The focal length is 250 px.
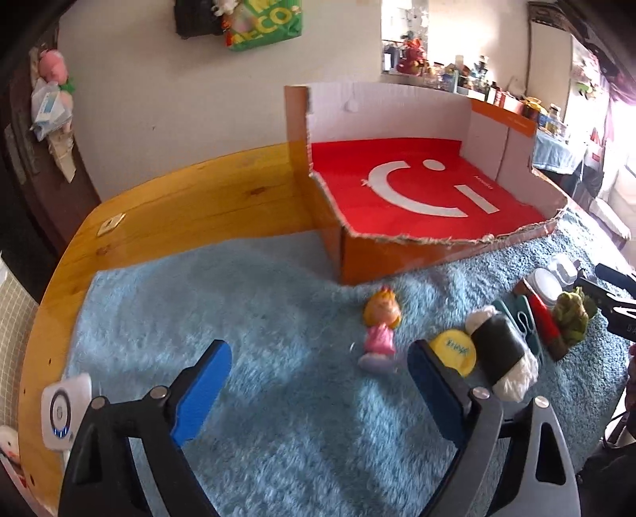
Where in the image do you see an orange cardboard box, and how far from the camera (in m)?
(382, 259), 0.139 m

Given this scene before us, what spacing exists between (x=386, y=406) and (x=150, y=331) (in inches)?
6.50

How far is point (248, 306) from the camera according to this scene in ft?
0.513

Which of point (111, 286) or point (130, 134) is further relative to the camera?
point (130, 134)

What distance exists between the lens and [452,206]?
21.8 centimetres

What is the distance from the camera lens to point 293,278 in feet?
0.554

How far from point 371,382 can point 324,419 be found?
0.105ft

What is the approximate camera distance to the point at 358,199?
22.9 cm

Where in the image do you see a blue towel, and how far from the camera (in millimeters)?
[278, 398], 117 millimeters

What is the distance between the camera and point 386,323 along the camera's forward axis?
0.133m

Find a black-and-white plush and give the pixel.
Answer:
[503, 356]

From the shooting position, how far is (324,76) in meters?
0.897

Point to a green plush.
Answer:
(572, 318)

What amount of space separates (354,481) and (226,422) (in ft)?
0.240

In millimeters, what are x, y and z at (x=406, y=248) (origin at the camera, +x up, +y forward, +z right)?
(15, 130, 49)

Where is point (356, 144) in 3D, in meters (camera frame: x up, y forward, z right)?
(0.168, 0.280, 0.049)

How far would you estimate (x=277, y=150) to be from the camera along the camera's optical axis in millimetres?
351

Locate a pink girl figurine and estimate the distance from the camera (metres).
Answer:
(381, 330), 0.129 metres

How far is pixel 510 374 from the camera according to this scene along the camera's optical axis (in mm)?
96

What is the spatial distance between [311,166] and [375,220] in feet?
0.235

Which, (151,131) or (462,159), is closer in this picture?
(462,159)

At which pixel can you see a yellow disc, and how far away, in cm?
(457, 352), 11.5 cm

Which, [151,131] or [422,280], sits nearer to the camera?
[422,280]
